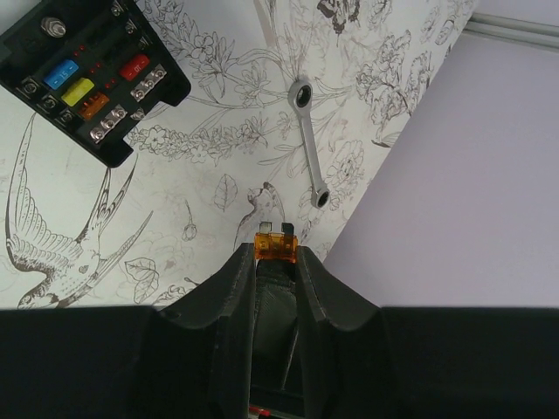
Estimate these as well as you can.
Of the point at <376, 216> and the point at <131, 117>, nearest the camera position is the point at <131, 117>.
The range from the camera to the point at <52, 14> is 189 mm.
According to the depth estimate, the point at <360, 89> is 496 mm from the camera.
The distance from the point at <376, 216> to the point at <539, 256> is 296 mm.
